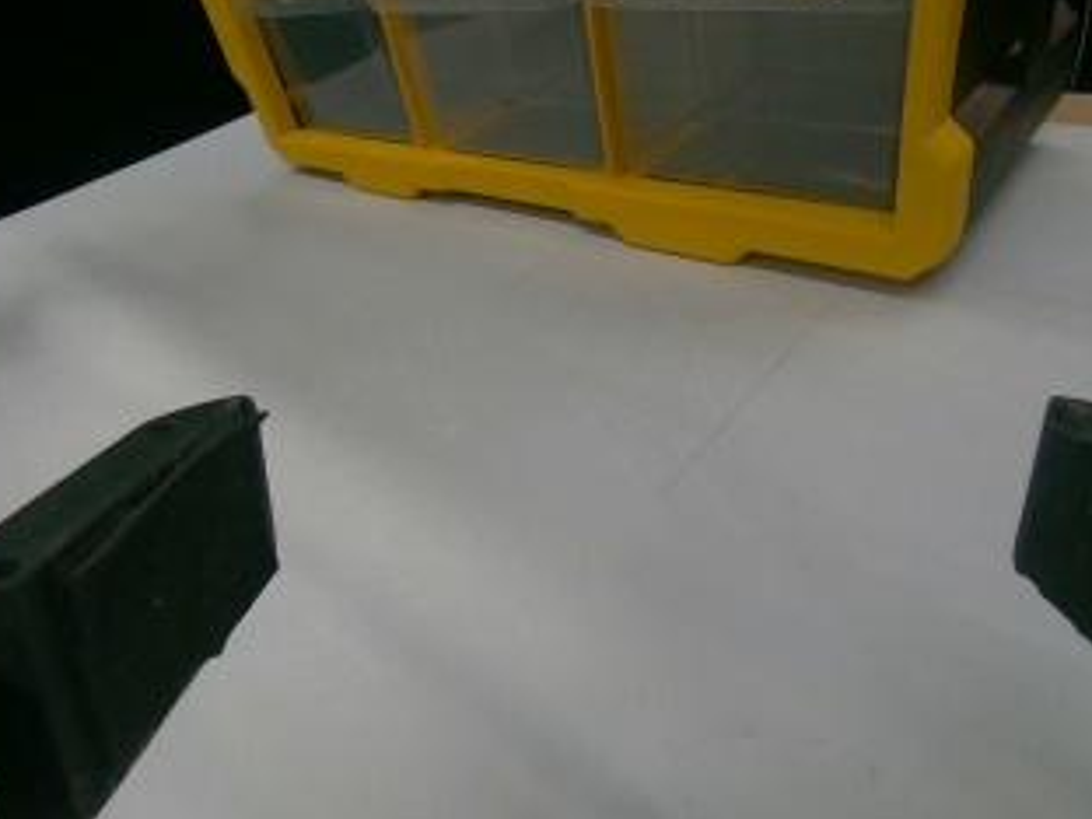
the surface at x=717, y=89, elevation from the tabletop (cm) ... 6.3
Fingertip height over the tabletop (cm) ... 7.6
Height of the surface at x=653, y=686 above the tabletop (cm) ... 0.0
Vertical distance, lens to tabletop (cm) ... 15.1
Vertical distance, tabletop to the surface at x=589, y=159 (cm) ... 3.0
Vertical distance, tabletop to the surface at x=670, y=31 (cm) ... 8.3
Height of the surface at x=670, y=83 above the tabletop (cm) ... 6.4
